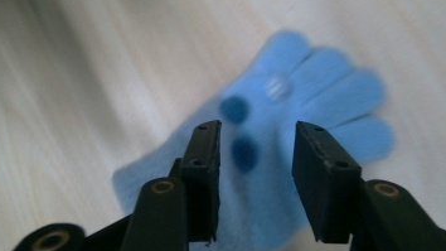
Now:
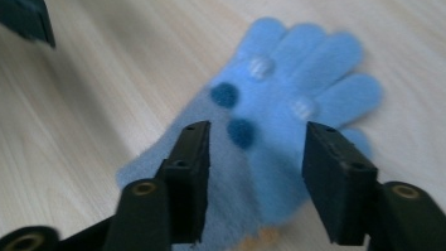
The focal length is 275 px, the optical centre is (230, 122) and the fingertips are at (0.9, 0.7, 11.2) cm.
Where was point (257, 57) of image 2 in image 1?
[276, 76]
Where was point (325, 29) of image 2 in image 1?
[350, 58]
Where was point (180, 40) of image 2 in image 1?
[194, 32]
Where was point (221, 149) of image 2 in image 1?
[224, 166]
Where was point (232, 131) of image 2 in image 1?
[237, 151]
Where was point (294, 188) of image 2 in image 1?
[288, 218]
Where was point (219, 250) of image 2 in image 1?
out of view
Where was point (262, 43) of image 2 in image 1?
[284, 61]
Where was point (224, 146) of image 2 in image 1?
[227, 164]
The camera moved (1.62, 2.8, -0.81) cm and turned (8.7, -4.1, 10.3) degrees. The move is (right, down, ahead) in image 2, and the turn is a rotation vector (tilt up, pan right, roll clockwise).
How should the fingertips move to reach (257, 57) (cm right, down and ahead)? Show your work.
Match in image 1: (276, 76)
Lens distortion: small
With the camera's turn undone = (276, 76) rotated by (-8.7, 4.1, -10.3) degrees = (290, 108)
Shift in y = 108 − 57 = 51 px
Pixels from centre = 108 − 122 = -14 px
Depth = (focal length × move down − pixels from centre × move ahead) / shift = (275 × 2.8 − (-14) × (-0.81)) / 51 = (770 − 11.34) / 51 = 758.66 / 51 = 14.9 cm
Right of the camera = (x − centre x) × depth / focal length = (257 − 230) × 14.9 / 275 = 1.5 cm
Down from the camera = (y − centre y) × depth / focal length = (57 − 122) × 14.9 / 275 = -3.5 cm
From the fingertips = (right, down, depth) − fingertips = (1.5, -3.5, 14.9) − (0.9, 0.7, 11.2) = (0.6, -4.2, 3.7) cm
Is that point where the fingertips would close? no
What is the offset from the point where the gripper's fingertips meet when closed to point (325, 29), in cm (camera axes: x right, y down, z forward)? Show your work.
Match in image 1: (350, 58)
Lens distortion: small
With the camera's turn undone = (350, 58) rotated by (-8.7, 4.1, -10.3) degrees = (360, 77)
Shift in y = 77 − 29 = 48 px
Pixels from centre = 77 − 122 = -45 px
Depth = (focal length × move down − pixels from centre × move ahead) / shift = (275 × 2.8 − (-45) × (-0.81)) / 48 = (770 − 36.45) / 48 = 733.55 / 48 = 15.3 cm
Right of the camera = (x − centre x) × depth / focal length = (325 − 230) × 15.3 / 275 = 5.3 cm
Down from the camera = (y − centre y) × depth / focal length = (29 − 122) × 15.3 / 275 = -5.2 cm
From the fingertips = (right, down, depth) − fingertips = (5.3, -5.2, 15.3) − (0.9, 0.7, 11.2) = (4.4, -5.9, 4.1) cm
Is that point where the fingertips would close? no
